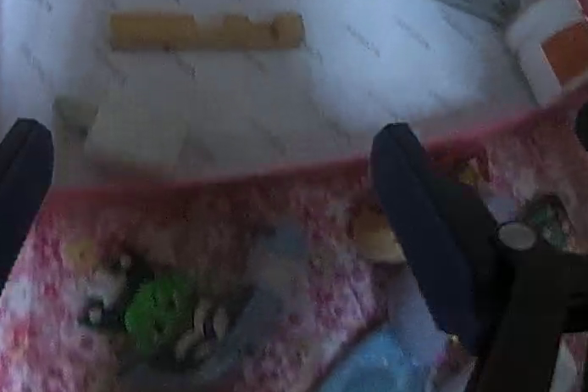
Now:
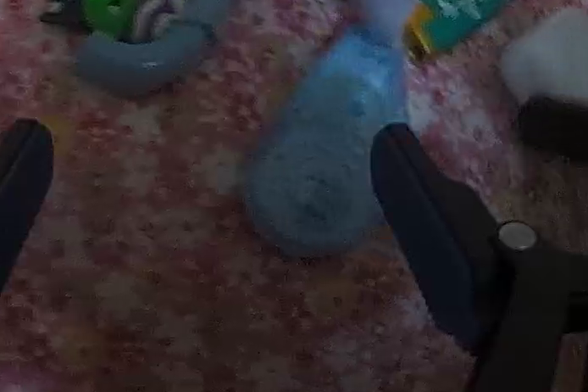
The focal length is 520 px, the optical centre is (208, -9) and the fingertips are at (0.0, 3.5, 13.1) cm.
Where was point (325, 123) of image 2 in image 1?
out of view
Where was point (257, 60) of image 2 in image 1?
[290, 359]
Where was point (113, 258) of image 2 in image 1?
out of view
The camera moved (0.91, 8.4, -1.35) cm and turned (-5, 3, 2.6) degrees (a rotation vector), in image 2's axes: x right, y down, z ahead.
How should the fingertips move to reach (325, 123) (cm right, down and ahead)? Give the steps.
Match in image 1: out of view, so can't triangulate
Depth ≈ 14.1 cm
Right of the camera ≈ 3.3 cm
Down from the camera ≈ 3.7 cm
Offset = (right, down, depth) − fingertips = (3.3, 3.7, 14.1) − (0.0, 3.5, 13.1) = (3.3, 0.2, 1.0) cm
Between the fingers? maybe
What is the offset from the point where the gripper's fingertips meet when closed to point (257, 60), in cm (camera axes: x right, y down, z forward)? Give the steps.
Match in image 1: (290, 359)
Lens distortion: too large to triangulate
Depth ≈ 16.2 cm
Right of the camera = (x − centre x) × depth / focal length = (257 − 208) × 16.2 / 520 = 1.5 cm
Down from the camera = (y − centre y) × depth / focal length = (60 − (-9)) × 16.2 / 520 = 2.1 cm
Offset = (right, down, depth) − fingertips = (1.5, 2.1, 16.2) − (0.0, 3.5, 13.1) = (1.5, -1.4, 3.1) cm
Between the fingers? no
